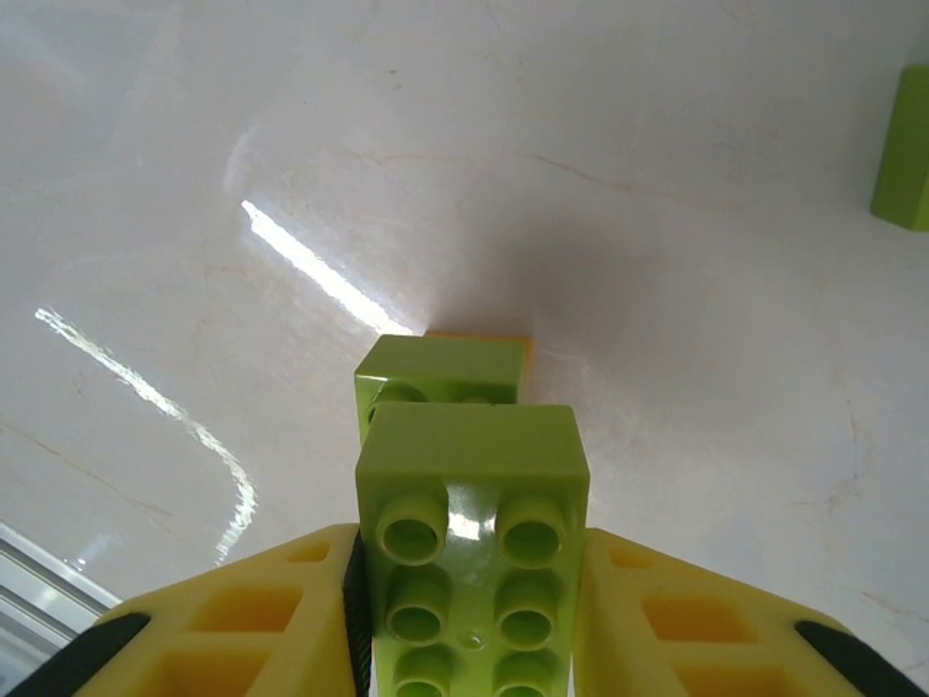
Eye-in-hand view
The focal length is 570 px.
Prompt: For a time-of-flight sensor at the lens, would the studded lime-green brick seen at (472, 501) or the smaller lime-green brick seen at (440, 375) return its echo later? Answer the studded lime-green brick seen at (472, 501) or the smaller lime-green brick seen at (440, 375).
Response: The smaller lime-green brick.

Prompt: If each object's y is its pixel distance from the top edge of the image, which is farther from zero, the smaller lime-green brick seen at (440, 375) or the studded lime-green brick seen at (472, 501)?
Response: The studded lime-green brick.

